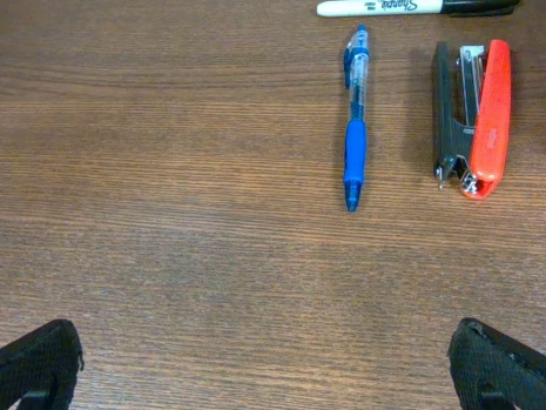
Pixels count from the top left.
the blue pen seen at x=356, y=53 lateral offset from jaws (metres): right 0.057
the blue pen height off gripper centerline, wrist view (metres): up 0.050
the blue pen forward separation from the jaw tips along the tool axis (metres): 0.199
